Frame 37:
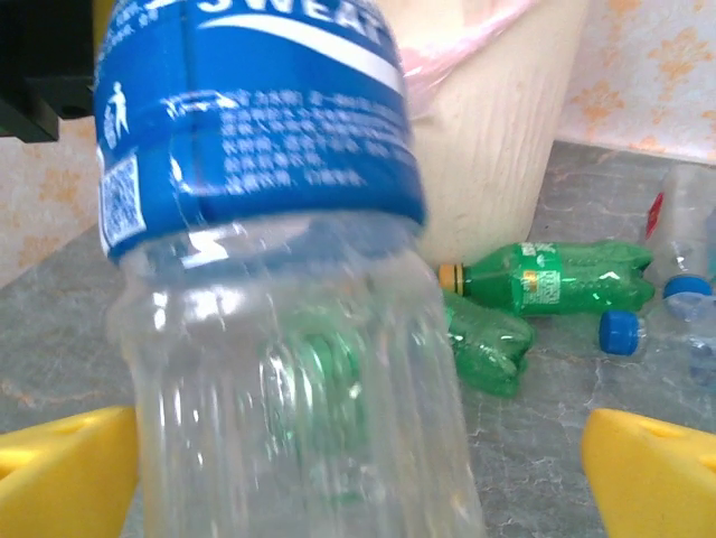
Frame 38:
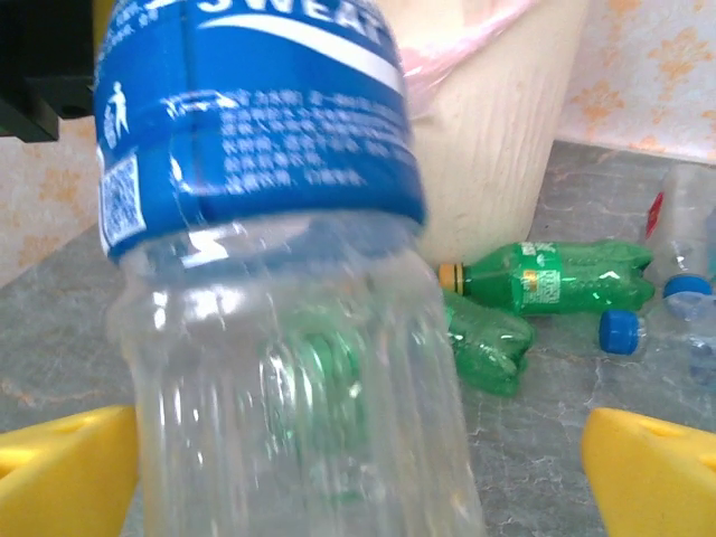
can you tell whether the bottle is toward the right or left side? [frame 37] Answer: Right
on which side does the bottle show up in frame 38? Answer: Right
